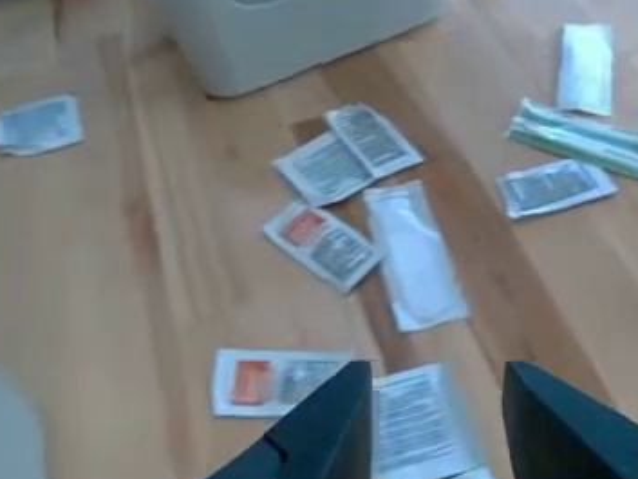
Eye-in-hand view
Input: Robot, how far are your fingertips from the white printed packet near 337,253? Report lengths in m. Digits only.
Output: 0.199
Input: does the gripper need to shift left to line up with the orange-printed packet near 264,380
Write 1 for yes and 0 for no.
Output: 1
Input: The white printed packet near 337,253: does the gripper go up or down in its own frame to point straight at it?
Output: down
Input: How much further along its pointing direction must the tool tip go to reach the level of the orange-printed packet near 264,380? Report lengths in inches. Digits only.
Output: 5.4
